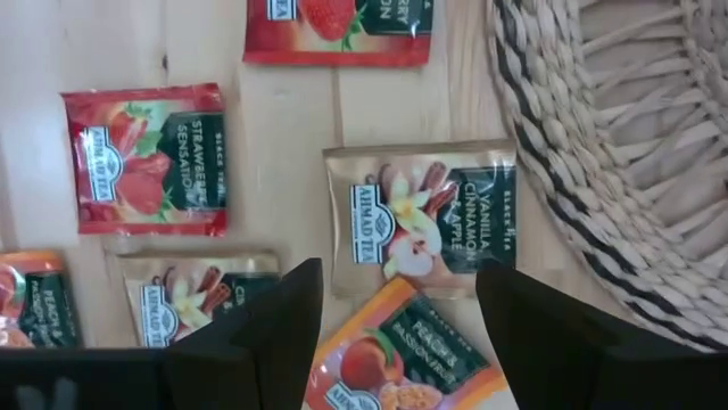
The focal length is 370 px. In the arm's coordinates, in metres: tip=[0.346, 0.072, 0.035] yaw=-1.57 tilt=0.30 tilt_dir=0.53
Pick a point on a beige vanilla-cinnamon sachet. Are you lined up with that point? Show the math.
Beige vanilla-cinnamon sachet: pixel (421, 216)
Spot straight below the gripper: (407, 240)
Gap right in the picture ≈ 0.006 m
Gap up in the picture ≈ 0.010 m
Picture right, in the arm's axes = (cos(yaw), sin(yaw)) = (cos(-1.57), sin(-1.57)) = (0.001, -1.000)
Picture up, in the arm's axes = (-sin(yaw), cos(yaw)) = (1.000, 0.001)
Move = gap right × picture right + gap up × picture up = 0.006 × (0.001, -1.000) + 0.010 × (1.000, 0.001) = (0.010, -0.006) m
Target = tip + move = (0.346, 0.072) + (0.010, -0.006) = (0.356, 0.066) m
Length of the move = √(0.010² + (-0.006)²) = 0.012 m
Lined up (within 0.02 m)? 0.012 < 0.02, so yes
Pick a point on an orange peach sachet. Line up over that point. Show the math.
Orange peach sachet: pixel (391, 355)
Spot straight below the gripper: (407, 240)
Gap right in the picture ≈ -0.006 m
Gap up in the picture ≈ -0.052 m
Picture right, in the arm's axes = (cos(yaw), sin(yaw)) = (cos(-1.57), sin(-1.57)) = (0.001, -1.000)
Picture up, in the arm's axes = (-sin(yaw), cos(yaw)) = (1.000, 0.001)
Move = gap right × picture right + gap up × picture up = -0.006 × (0.001, -1.000) + (-0.052) × (1.000, 0.001) = (-0.052, 0.006) m
Target = tip + move = (0.346, 0.072) + (-0.052, 0.006) = (0.294, 0.078) m
Length of the move = √((-0.052)² + 0.006²) = 0.052 m
Already lined up (within 0.02 m)? 0.052 ≥ 0.02, so no
